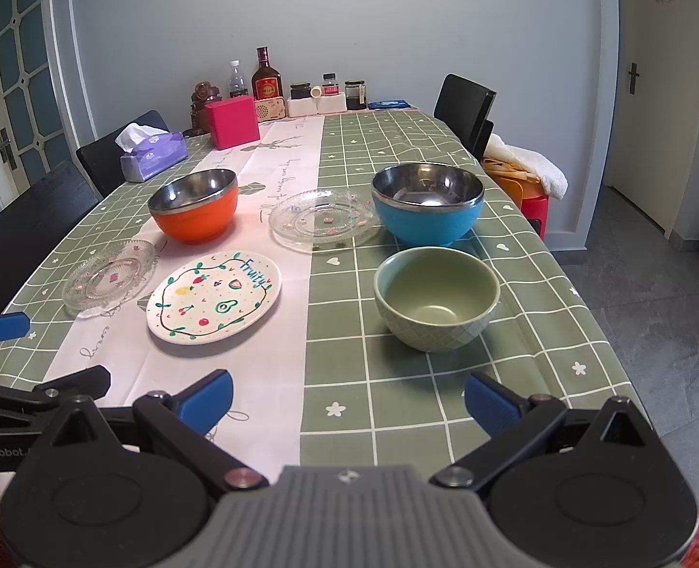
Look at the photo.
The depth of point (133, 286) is 38.9 cm.
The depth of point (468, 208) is 34.2 cm.
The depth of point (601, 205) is 202.0 cm.
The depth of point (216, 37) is 95.2 cm.
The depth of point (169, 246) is 45.7 cm.
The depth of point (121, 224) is 54.8 cm.
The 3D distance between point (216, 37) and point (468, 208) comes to 113.1 cm.
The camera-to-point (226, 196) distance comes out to 42.4 cm.
